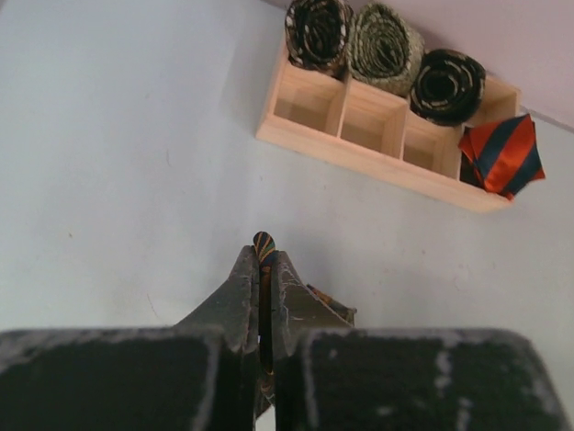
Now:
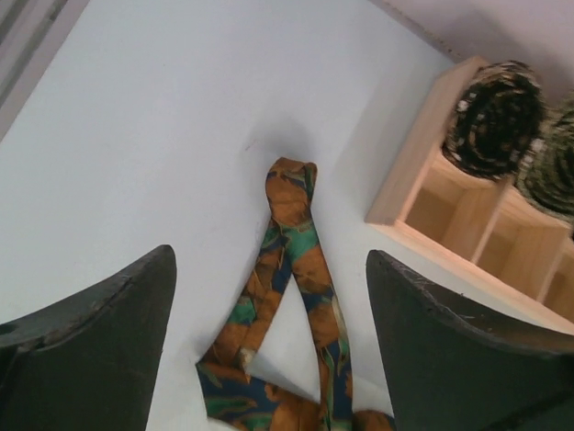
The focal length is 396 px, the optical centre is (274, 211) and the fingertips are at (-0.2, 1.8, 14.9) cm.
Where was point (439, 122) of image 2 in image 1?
[284, 45]
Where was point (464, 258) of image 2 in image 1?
[329, 134]
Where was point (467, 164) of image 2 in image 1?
[309, 64]
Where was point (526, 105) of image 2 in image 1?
[332, 10]
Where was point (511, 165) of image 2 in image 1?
[338, 56]
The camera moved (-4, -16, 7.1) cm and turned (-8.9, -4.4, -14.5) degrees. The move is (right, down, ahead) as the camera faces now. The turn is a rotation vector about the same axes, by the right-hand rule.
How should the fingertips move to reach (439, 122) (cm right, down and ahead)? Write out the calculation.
Same point in image 1: (284, 45)
Lens distortion: small
Without the rotation = (284, 45) rotated by (8.9, 4.4, 14.5) degrees = (370, -22)
Shift in y = -22 - 122 = -144 px
Pixels from centre = -22 - 211 = -233 px
Depth = (focal length * move down - pixels from centre * move ahead) / shift = (396 * (-16) - (-233) * 7.1) / (-144) = (-6336 - (-1654.3)) / (-144) = -4681.7 / (-144) = 32.5 cm
Right of the camera = (x - centre x) * depth / focal length = (439 - 274) * 32.5 / 396 = 13.5 cm
Down from the camera = (y - centre y) * depth / focal length = (122 - 211) * 32.5 / 396 = -7.3 cm
From the fingertips = (right, down, depth) - fingertips = (13.5, -7.3, 32.5) - (-0.2, 1.8, 14.9) = (13.7, -9.1, 17.6) cm
Would closing now pinch that exact spot? no
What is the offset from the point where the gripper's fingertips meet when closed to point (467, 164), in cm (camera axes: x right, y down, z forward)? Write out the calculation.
Same point in image 1: (309, 64)
Lens distortion: small
Without the rotation = (309, 64) rotated by (8.9, 4.4, 14.5) degrees = (391, 6)
Shift in y = 6 - 164 = -158 px
Pixels from centre = 6 - 211 = -205 px
Depth = (focal length * move down - pixels from centre * move ahead) / shift = (396 * (-16) - (-205) * 7.1) / (-158) = (-6336 - (-1455.5)) / (-158) = -4880.5 / (-158) = 30.9 cm
Right of the camera = (x - centre x) * depth / focal length = (467 - 274) * 30.9 / 396 = 15.1 cm
Down from the camera = (y - centre y) * depth / focal length = (164 - 211) * 30.9 / 396 = -3.7 cm
From the fingertips = (right, down, depth) - fingertips = (15.1, -3.7, 30.9) - (-0.2, 1.8, 14.9) = (15.3, -5.5, 16.0) cm
Would closing now pinch that exact spot? no
